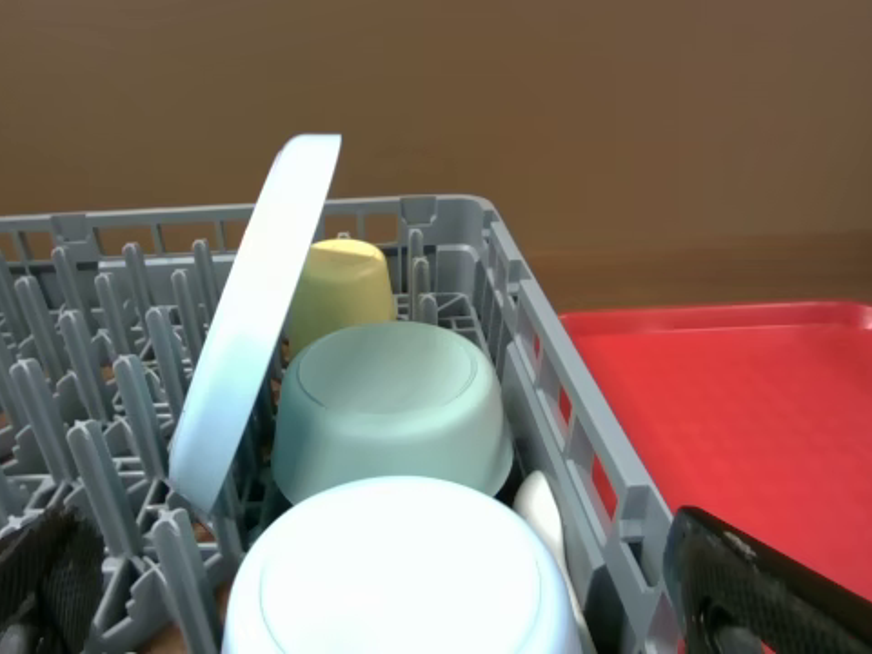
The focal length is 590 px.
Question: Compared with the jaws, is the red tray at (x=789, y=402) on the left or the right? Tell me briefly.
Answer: To grasp the red tray at (x=789, y=402), the jaws have to slide right.

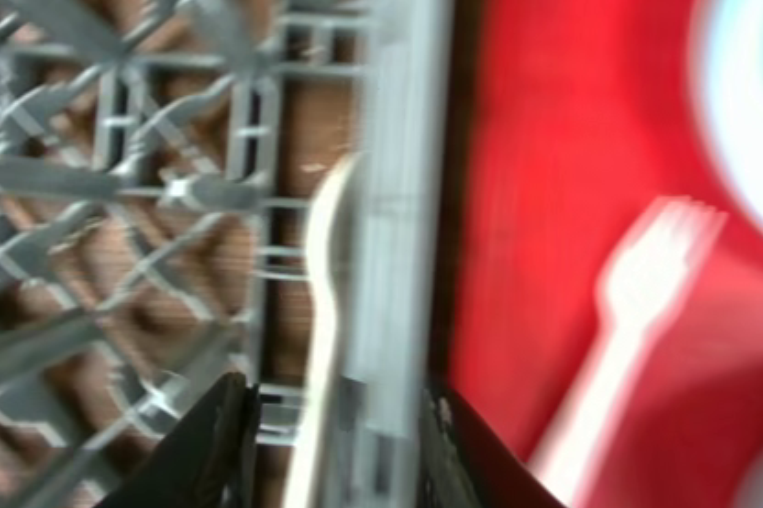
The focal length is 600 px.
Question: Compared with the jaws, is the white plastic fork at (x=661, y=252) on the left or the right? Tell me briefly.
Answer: To grasp the white plastic fork at (x=661, y=252), the jaws have to slide right.

